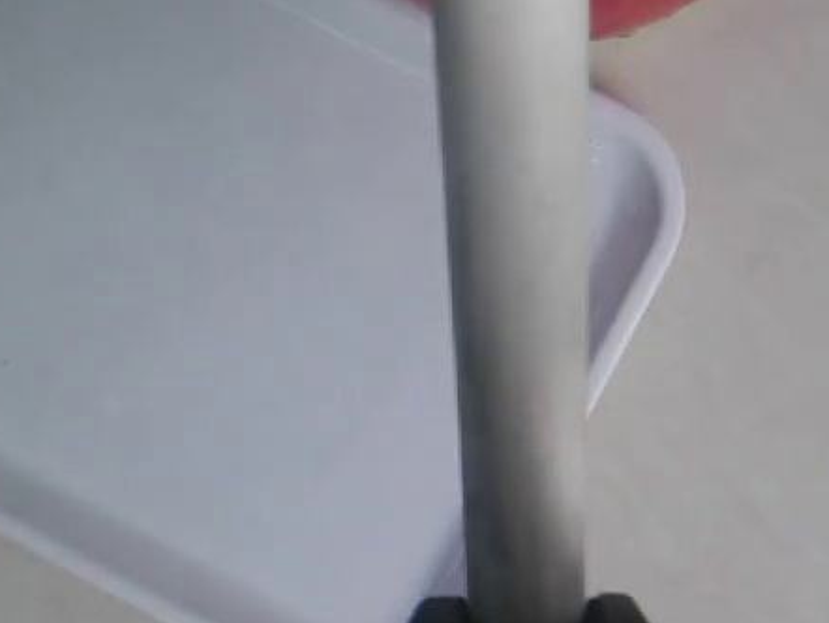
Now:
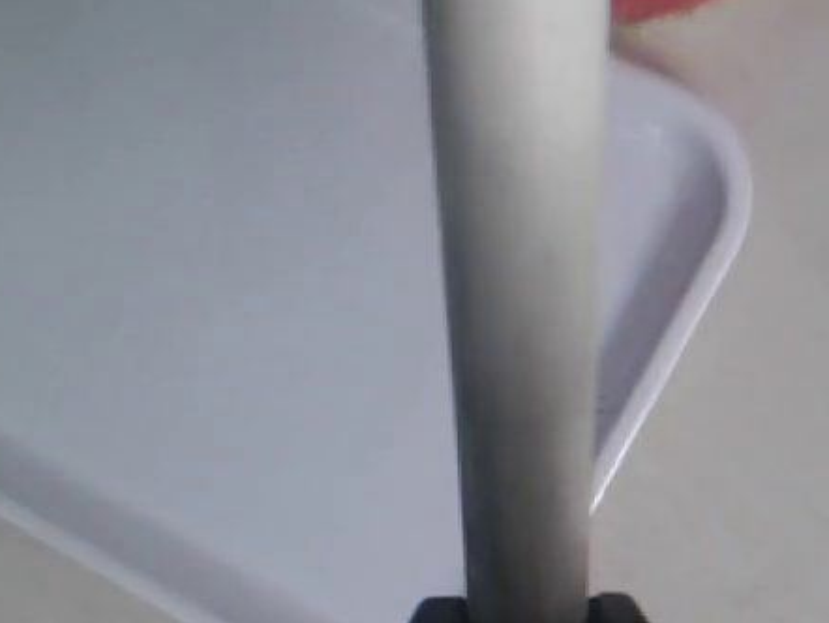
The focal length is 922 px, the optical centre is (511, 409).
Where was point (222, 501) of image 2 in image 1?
[195, 505]
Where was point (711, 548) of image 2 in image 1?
[660, 532]
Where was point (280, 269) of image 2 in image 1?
[246, 282]
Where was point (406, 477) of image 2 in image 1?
[372, 476]
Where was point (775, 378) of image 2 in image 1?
[713, 370]
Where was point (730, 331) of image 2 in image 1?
[670, 328]
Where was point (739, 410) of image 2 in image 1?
[681, 401]
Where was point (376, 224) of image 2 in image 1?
[336, 237]
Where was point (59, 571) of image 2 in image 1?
[37, 579]
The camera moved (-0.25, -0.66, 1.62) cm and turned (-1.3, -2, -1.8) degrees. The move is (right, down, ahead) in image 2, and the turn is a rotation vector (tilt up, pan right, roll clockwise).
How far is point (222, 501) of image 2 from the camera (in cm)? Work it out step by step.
Same point in image 1: (195, 505)
Lens distortion: small
Without the rotation = (195, 505) rotated by (1.3, 2, 1.8) degrees = (229, 474)
Parallax in y = 474 - 501 = -27 px
Pixels from centre = 474 - 409 = 65 px
Depth = (focal length × move down - pixels from centre × move ahead) / parallax = (922 × (-0.66) - 65 × 1.62) / (-27) = (-608.52 - 105.3) / (-27) = -713.82 / (-27) = 26.4 cm
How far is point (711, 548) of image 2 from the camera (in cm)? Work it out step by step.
Same point in image 1: (660, 532)
Lens distortion: small
Without the rotation = (660, 532) rotated by (1.3, 2, 1.8) degrees = (689, 517)
Parallax in y = 517 - 548 = -31 px
Pixels from centre = 517 - 409 = 108 px
Depth = (focal length × move down - pixels from centre × move ahead) / parallax = (922 × (-0.66) - 108 × 1.62) / (-31) = (-608.52 - 174.96) / (-31) = -783.48 / (-31) = 25.3 cm
